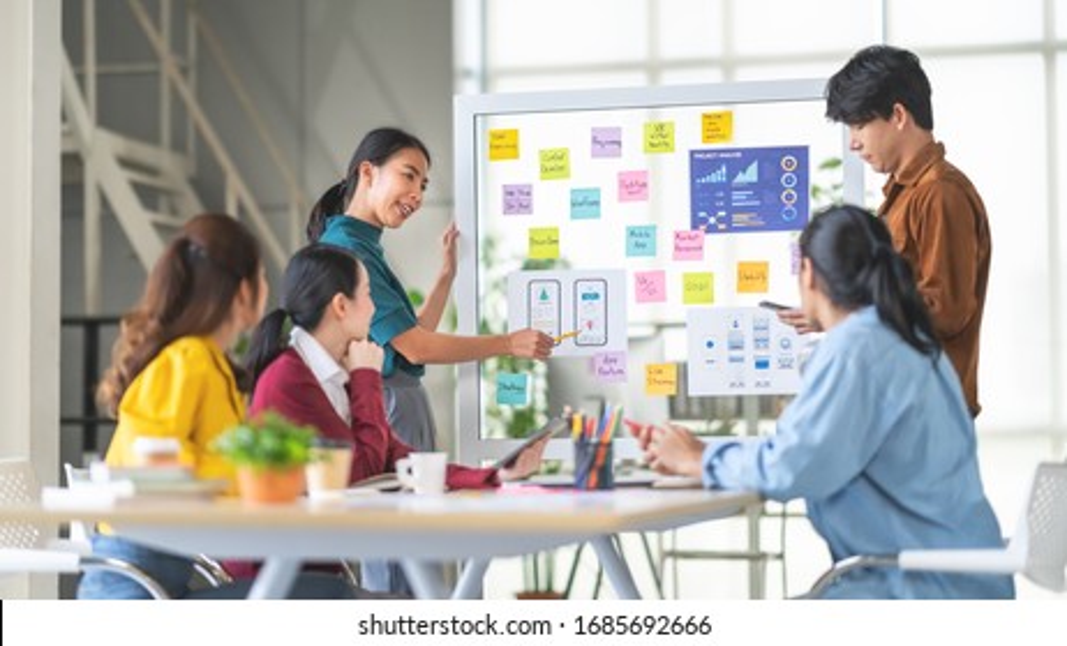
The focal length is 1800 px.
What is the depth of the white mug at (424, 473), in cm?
312.9
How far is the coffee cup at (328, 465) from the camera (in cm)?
291.6
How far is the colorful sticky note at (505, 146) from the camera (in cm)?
510.9
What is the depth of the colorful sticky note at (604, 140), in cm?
507.8
